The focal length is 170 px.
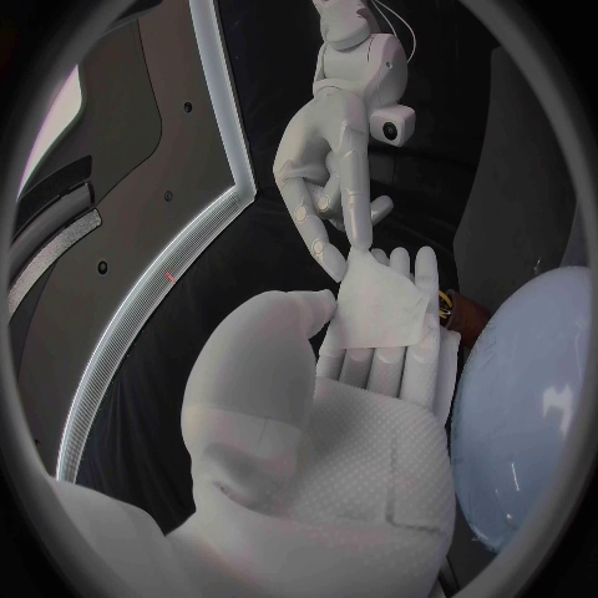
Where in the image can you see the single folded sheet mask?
(379, 313)

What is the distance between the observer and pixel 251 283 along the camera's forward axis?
1.026 metres

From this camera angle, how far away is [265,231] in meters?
1.244

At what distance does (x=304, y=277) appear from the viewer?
952mm

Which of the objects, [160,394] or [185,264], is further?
[185,264]

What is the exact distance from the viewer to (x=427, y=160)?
670 mm

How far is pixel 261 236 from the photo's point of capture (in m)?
1.226

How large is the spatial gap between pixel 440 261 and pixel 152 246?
185.5 centimetres

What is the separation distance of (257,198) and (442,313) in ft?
5.580

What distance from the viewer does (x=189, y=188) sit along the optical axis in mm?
1012

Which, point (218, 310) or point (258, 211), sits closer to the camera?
point (218, 310)

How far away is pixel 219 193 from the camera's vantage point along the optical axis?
48.49 inches

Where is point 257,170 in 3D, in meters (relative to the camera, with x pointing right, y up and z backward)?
(-0.428, 1.005, -1.422)

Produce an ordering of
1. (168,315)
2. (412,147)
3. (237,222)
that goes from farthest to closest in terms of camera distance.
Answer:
(237,222) > (168,315) > (412,147)

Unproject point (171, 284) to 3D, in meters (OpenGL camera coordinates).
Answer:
(-1.064, 0.097, -1.138)

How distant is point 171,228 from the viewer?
1.006 meters

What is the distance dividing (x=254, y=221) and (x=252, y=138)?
62.7cm

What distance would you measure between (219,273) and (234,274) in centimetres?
14.0
